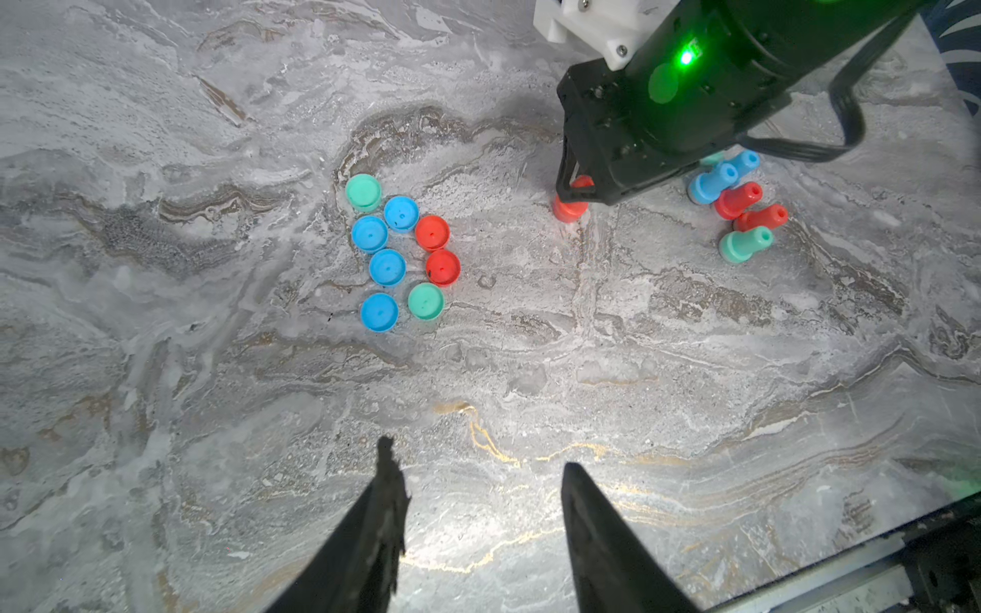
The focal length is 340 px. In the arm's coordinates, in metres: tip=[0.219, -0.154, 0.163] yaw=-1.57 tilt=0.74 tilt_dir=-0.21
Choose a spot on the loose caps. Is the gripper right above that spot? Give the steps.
Loose caps: at (387, 267)
Going straight down, the gripper lands at: (442, 423)
Error right in the image ≈ -0.043 m
Error up in the image ≈ 0.103 m
Image right, in the arm's axes = (cos(yaw), sin(yaw)) = (cos(-1.57), sin(-1.57)) = (0.001, -1.000)
Image up, in the arm's axes = (-sin(yaw), cos(yaw)) = (1.000, 0.001)
Move = error right × image right + error up × image up = -0.043 × (0.001, -1.000) + 0.103 × (1.000, 0.001) = (0.103, 0.043) m
New position = tip + move = (0.219, -0.154) + (0.103, 0.043) = (0.322, -0.111) m
Length of the move = √(0.103² + 0.043²) = 0.112 m
Lined up (within 0.02 m)? 0.112 ≥ 0.02, so no
